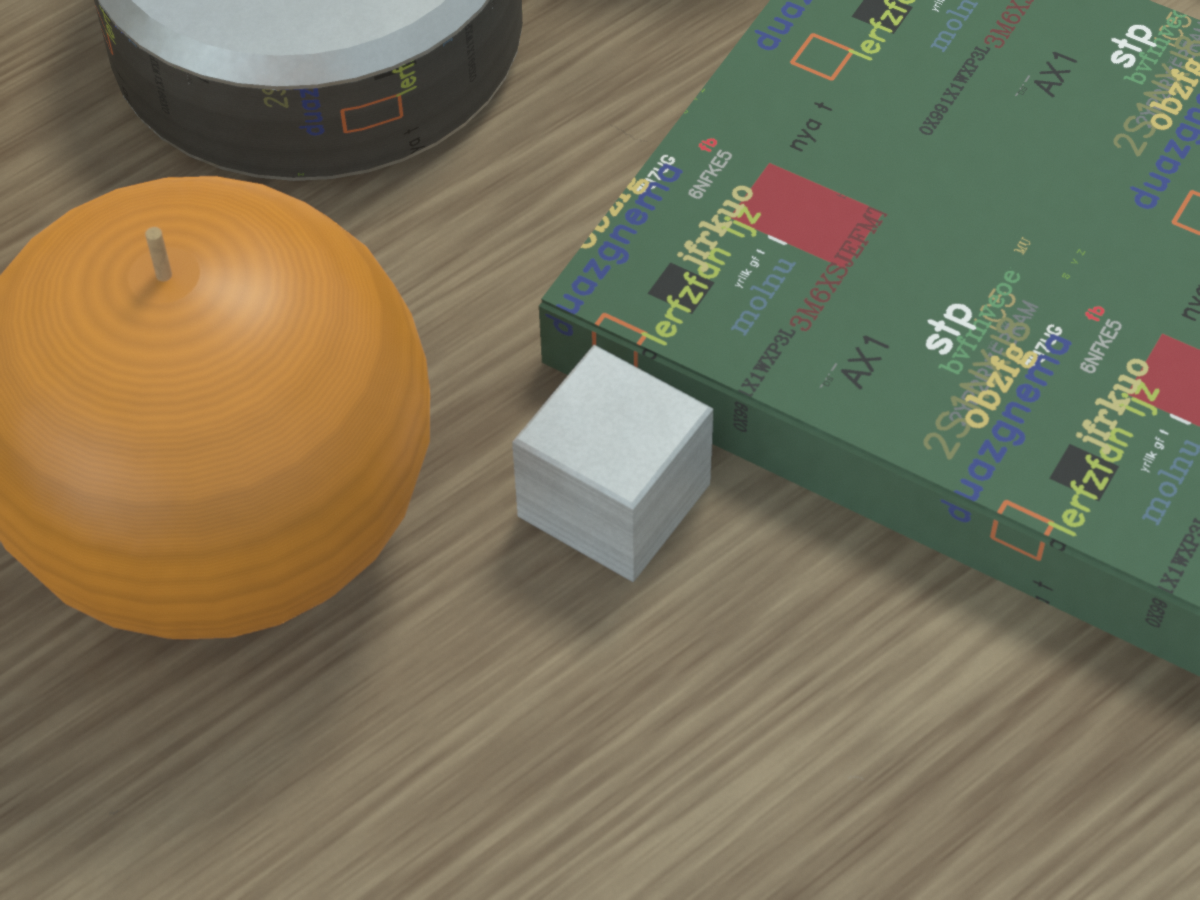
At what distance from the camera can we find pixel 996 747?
0.416 m

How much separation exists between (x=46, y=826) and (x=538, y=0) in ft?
0.671

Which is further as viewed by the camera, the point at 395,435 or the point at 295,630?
the point at 295,630

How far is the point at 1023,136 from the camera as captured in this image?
1.536 ft

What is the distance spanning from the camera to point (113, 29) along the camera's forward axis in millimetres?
474

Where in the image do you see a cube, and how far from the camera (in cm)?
[613,462], 41.9 cm

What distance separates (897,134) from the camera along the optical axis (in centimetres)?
46.9

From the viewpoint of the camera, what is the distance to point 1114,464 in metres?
0.426

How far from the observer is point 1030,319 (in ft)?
1.455

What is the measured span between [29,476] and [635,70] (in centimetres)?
17.4

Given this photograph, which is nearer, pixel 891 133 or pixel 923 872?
pixel 923 872

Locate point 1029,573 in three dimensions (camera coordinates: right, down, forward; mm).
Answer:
(74, 21, 427)

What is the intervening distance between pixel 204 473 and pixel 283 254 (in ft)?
0.126

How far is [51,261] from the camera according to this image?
0.391m

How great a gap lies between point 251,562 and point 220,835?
52 millimetres

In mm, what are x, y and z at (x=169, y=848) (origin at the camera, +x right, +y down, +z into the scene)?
(-71, 66, 407)

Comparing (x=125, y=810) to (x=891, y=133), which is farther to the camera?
(x=891, y=133)

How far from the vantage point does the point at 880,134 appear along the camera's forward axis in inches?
18.46
